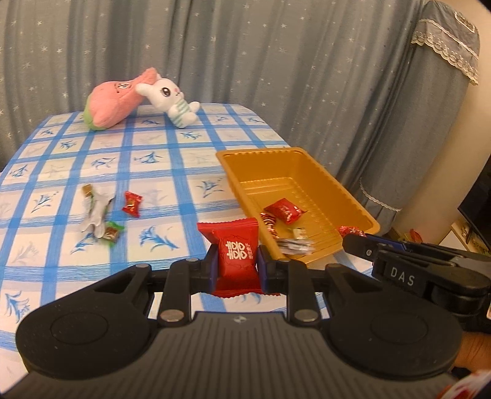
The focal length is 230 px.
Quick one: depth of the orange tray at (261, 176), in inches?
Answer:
About 19 inches from the camera.
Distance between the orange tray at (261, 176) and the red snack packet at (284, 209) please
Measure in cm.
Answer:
Roughly 12 centimeters.
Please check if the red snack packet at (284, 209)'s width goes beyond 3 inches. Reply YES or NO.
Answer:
NO
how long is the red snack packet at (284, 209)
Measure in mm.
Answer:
It measures roughly 51 millimeters.
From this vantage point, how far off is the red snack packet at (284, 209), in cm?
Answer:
It's 39 centimeters away.
